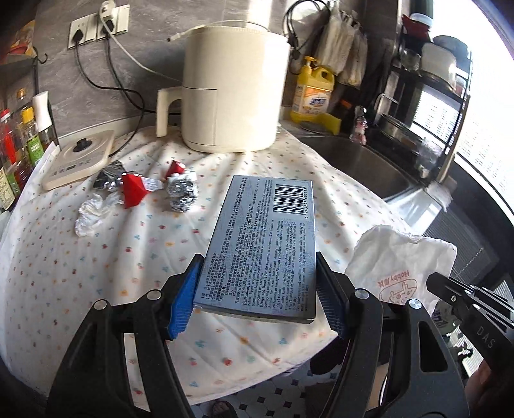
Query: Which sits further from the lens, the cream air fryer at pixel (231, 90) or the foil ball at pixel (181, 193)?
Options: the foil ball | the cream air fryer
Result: the cream air fryer
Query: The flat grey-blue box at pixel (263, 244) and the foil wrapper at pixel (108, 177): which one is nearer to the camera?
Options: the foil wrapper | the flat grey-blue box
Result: the flat grey-blue box
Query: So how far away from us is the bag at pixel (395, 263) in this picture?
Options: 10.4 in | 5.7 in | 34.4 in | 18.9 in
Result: 5.7 in
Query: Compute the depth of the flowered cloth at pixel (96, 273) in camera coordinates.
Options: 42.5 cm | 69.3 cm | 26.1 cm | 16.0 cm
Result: 16.0 cm
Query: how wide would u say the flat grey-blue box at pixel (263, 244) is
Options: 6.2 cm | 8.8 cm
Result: 6.2 cm
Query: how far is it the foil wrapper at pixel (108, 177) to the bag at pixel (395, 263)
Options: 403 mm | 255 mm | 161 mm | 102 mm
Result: 403 mm
